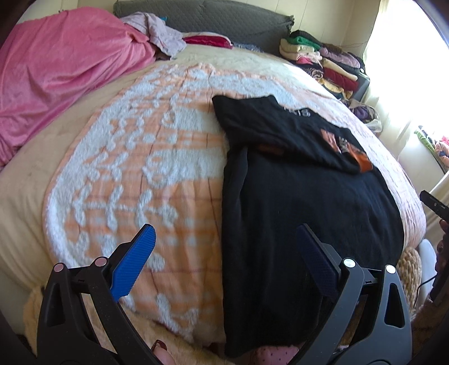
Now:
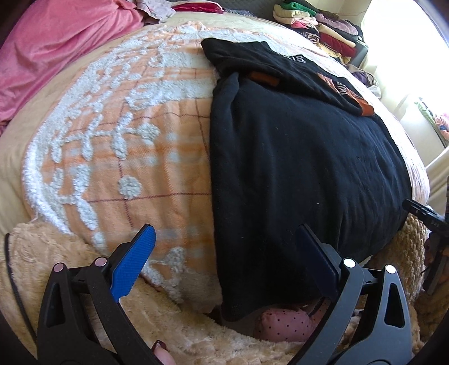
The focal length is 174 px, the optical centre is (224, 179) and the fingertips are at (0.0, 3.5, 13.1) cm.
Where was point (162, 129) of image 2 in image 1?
[180, 212]
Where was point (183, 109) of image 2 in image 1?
[197, 192]
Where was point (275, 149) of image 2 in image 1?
[275, 233]
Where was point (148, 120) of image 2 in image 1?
[167, 201]
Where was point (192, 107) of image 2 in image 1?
[205, 189]
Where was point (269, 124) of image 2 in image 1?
[271, 209]
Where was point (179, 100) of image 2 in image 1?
[194, 180]
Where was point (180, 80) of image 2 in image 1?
[193, 150]
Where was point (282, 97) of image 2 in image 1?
[285, 171]
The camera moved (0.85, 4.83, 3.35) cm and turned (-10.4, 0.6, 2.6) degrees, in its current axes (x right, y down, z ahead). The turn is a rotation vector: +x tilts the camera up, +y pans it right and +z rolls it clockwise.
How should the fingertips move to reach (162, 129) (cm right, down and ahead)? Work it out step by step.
Match in image 1: (180, 212)
Lens distortion: too large to triangulate
Depth by eye ≈ 14.0 cm
Right of the camera ≈ -5.4 cm
Down from the camera ≈ -4.4 cm
Offset = (right, down, depth) − fingertips = (-5.4, -4.4, 14.0) − (0.0, 3.5, 13.1) = (-5.4, -7.9, 0.9) cm
If I closed now, would that point be between the fingertips? no
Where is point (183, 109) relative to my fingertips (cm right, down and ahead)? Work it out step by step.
Match in image 1: (197, 192)
Lens distortion: too large to triangulate
Depth by eye ≈ 15.6 cm
Right of the camera ≈ -4.0 cm
Down from the camera ≈ -6.8 cm
Offset = (right, down, depth) − fingertips = (-4.0, -6.8, 15.6) − (0.0, 3.5, 13.1) = (-4.0, -10.3, 2.5) cm
If I closed now, would that point be between the fingertips? no
